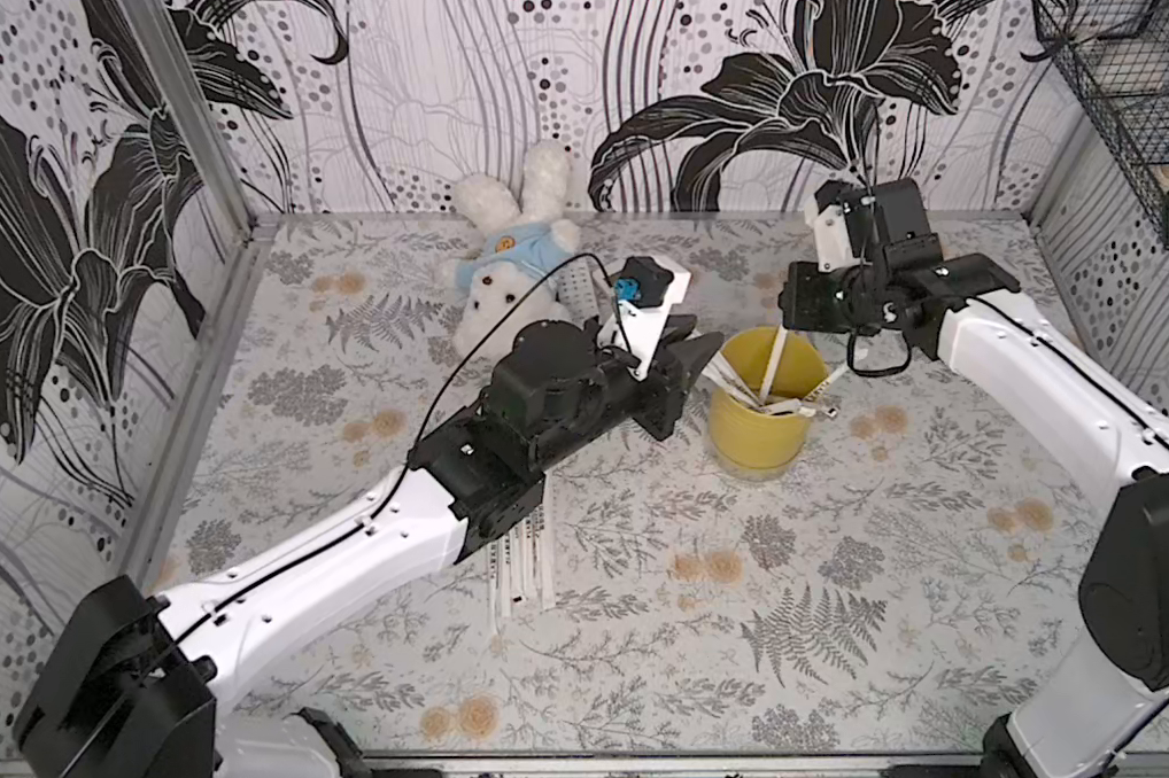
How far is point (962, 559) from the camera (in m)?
0.91
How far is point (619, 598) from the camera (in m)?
0.89
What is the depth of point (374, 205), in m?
1.27
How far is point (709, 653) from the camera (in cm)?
85.0
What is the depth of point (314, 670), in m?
0.84
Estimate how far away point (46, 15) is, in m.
0.84
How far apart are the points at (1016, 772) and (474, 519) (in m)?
0.48
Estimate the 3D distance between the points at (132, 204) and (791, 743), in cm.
94.0
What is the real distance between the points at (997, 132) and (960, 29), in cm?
18.8
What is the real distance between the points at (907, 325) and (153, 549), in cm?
84.3
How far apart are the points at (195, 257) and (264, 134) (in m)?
0.20
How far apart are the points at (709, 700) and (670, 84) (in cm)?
73.5
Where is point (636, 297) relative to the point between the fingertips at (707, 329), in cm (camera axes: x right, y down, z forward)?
-6.8, -2.9, -11.8
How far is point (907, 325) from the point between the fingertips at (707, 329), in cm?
16.8
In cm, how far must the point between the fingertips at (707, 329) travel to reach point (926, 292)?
18.6
